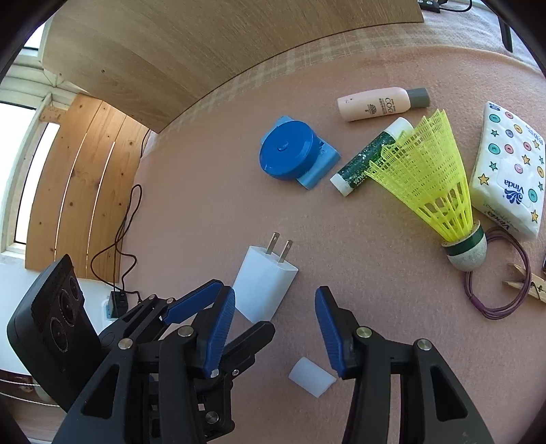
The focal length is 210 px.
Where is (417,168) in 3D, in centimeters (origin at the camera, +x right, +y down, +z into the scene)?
(6.2, -3.0, 7.2)

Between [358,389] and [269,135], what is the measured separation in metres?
0.176

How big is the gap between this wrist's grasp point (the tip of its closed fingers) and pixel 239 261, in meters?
0.065

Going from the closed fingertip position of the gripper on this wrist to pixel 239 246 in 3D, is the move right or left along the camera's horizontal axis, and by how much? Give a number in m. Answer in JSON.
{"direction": "left", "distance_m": 0.032}

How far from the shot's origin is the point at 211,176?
0.755ft

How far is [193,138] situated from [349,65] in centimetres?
24.2

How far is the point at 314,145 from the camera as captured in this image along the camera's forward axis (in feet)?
0.450

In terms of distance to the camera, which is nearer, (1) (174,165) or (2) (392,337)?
(2) (392,337)

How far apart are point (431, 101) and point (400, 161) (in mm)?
97

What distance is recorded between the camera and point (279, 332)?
15.0 centimetres

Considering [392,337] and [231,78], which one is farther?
[231,78]

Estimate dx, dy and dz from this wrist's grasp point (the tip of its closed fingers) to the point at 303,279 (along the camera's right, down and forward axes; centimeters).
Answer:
(2.0, -0.7, 1.6)

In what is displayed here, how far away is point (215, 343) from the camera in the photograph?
7.6cm

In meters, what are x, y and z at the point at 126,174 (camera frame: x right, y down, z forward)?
(-0.372, -0.158, 0.419)

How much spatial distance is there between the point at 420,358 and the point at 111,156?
2.020 feet

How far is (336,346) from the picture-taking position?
0.074 metres

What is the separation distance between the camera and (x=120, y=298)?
35.3 centimetres

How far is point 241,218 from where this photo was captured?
19.0 centimetres

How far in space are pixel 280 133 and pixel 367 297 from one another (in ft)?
0.446

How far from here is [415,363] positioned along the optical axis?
0.056 metres

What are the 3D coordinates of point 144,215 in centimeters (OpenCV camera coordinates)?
(-24.7, -4.2, 34.7)

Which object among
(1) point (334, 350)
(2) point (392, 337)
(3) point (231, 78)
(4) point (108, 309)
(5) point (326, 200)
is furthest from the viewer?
(4) point (108, 309)

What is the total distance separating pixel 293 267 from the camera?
148mm

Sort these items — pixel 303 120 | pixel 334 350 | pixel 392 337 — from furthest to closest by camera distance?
pixel 303 120
pixel 392 337
pixel 334 350

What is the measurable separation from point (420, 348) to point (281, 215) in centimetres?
13.2

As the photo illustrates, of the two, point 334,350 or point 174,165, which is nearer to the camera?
point 334,350

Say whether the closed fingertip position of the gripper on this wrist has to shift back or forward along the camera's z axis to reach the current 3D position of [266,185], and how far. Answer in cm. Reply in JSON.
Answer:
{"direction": "forward", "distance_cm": 5.0}
